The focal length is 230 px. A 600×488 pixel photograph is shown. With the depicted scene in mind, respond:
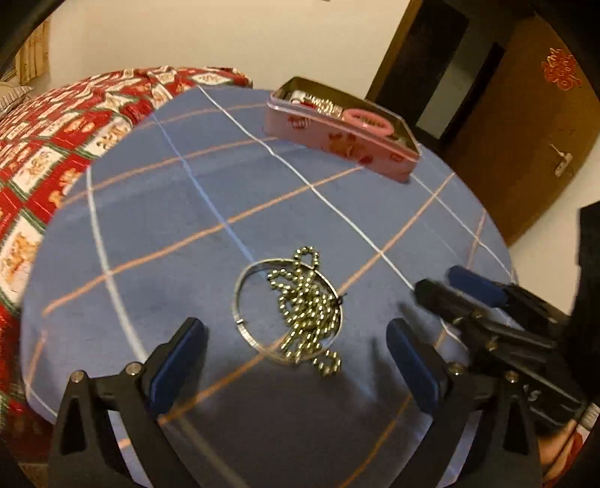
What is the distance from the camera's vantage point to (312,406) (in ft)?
0.35

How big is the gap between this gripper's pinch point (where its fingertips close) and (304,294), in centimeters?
1.8

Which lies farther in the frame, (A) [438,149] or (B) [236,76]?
(A) [438,149]

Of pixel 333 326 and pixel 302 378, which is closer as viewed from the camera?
pixel 302 378

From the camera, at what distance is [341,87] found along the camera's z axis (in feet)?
3.50

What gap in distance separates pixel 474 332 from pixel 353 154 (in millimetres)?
232

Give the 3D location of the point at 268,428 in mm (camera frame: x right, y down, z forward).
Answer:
(-13, 87, 92)

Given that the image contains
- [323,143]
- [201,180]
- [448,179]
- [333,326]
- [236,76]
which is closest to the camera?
[333,326]

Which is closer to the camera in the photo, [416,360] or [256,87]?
[416,360]

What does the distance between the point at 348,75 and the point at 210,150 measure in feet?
4.23

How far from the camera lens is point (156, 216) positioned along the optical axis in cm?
14.3

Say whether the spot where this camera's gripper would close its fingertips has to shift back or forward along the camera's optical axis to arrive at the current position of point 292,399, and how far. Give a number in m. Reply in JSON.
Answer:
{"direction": "back", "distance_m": 0.025}

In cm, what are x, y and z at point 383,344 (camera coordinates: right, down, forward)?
(6.1, 5.9, 13.8)

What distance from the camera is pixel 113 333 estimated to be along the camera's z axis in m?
0.09

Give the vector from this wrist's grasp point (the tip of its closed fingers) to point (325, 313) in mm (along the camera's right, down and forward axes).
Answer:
(20, 1, 10)

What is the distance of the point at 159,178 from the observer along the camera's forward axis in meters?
0.16

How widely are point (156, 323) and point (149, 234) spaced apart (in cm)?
6.3

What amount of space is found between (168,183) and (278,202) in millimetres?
94

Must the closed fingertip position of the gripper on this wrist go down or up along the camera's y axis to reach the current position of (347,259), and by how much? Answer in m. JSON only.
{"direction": "up", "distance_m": 0.032}

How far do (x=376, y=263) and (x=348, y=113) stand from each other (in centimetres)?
23.1

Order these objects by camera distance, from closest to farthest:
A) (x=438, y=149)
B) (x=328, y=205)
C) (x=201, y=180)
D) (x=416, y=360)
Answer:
(x=416, y=360)
(x=201, y=180)
(x=328, y=205)
(x=438, y=149)

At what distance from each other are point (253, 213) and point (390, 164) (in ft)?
0.61

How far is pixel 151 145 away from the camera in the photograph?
0.18m

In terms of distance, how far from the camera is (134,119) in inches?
8.51

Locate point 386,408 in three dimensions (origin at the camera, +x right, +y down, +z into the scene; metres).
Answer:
(0.058, 0.094, 0.111)

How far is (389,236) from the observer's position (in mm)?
199

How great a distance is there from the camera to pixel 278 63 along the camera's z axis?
0.99 metres
